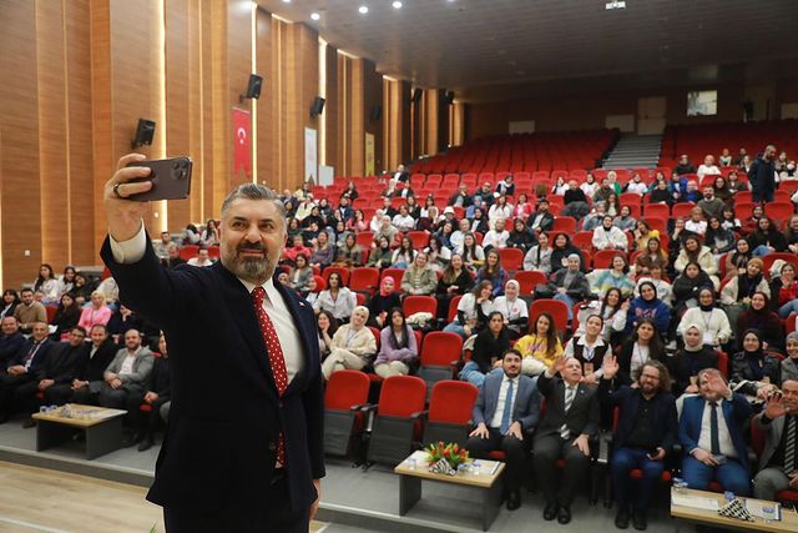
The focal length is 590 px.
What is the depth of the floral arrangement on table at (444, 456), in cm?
361.3
